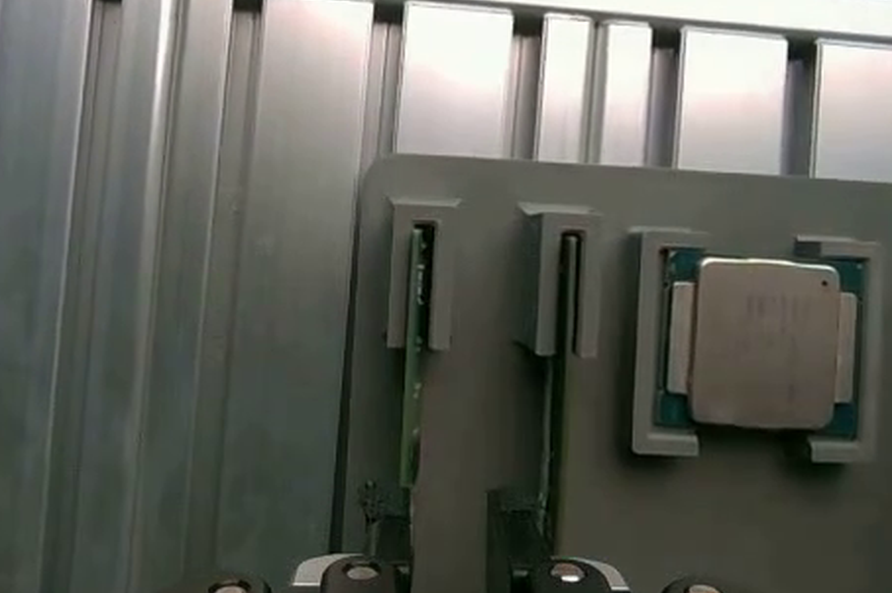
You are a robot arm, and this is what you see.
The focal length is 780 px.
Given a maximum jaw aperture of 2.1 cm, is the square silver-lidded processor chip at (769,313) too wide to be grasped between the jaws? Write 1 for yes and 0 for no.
1

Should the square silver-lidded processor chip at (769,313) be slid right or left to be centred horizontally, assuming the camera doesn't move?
left

